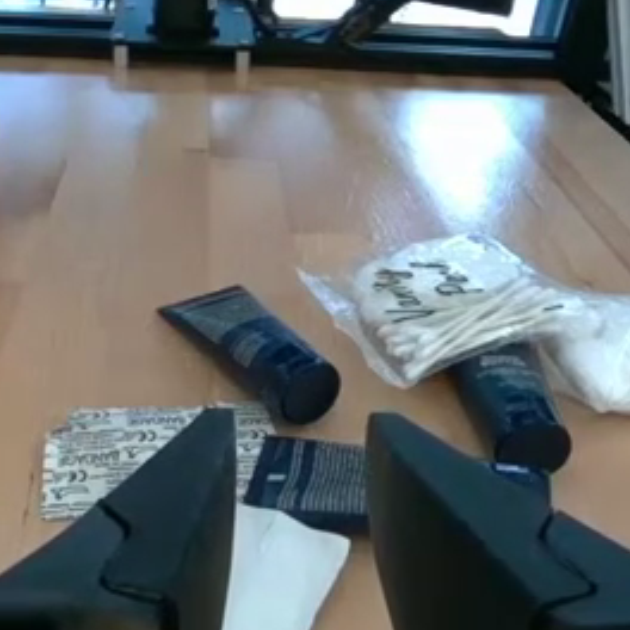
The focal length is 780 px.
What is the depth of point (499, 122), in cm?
61.2
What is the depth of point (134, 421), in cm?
31.0
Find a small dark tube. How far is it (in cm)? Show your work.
Location: (227, 323)
Endpoints: (232, 373), (277, 321)
Size in the image = sqrt((277 - 232)^2 + (373 - 321)^2) = 69 px
Real size ≈ 3.0 cm
Depth = focal length * real size / size in the image = 780 * 3.0 / 69 = 33.9 cm
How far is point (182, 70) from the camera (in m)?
0.673
